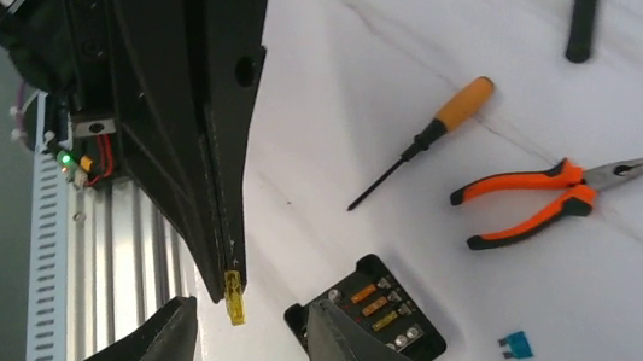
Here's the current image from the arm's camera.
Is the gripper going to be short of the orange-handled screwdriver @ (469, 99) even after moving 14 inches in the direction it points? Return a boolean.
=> false
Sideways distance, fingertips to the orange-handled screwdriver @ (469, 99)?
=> right 7.0 inches
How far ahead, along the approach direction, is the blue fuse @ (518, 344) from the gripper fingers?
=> 3.2 inches
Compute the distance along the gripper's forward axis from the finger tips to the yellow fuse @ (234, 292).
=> 0.8 inches
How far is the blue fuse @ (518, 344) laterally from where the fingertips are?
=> right 7.5 inches
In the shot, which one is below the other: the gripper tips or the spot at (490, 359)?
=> the spot at (490, 359)
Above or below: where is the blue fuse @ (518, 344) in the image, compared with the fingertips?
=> below
